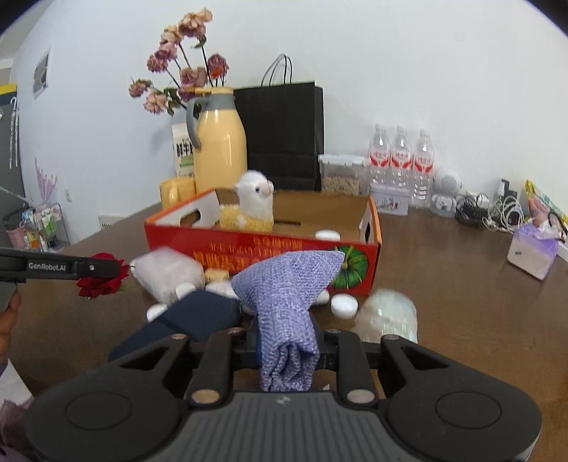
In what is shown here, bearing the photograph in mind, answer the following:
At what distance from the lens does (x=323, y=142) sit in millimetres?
689

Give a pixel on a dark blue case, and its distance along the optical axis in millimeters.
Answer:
(192, 319), 233 millimeters

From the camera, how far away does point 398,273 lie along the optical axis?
35.8cm

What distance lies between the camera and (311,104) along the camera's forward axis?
0.58 metres

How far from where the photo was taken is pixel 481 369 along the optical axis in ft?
0.62

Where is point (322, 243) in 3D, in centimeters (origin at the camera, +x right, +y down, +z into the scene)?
(4.2, -1.5, 29.2)

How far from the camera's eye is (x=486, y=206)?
565 millimetres

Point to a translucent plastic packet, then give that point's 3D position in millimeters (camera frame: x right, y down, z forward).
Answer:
(166, 273), at (-137, 20, 285)

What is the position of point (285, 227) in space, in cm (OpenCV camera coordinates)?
(0.0, -5.6, 51.4)

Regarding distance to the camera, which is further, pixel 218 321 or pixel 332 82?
pixel 332 82

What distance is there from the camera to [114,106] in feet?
2.92

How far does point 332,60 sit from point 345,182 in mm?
384

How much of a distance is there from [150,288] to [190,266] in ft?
0.19

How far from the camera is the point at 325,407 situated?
53 mm

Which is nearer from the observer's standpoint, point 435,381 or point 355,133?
point 435,381

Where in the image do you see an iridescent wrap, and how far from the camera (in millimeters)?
[387,313], 201 millimeters

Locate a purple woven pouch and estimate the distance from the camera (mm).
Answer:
(287, 283), 128 mm

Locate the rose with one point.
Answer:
(102, 281)

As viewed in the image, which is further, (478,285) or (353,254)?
(478,285)

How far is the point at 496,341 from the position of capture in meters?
0.22

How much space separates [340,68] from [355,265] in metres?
0.64

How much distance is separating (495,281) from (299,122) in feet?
1.86
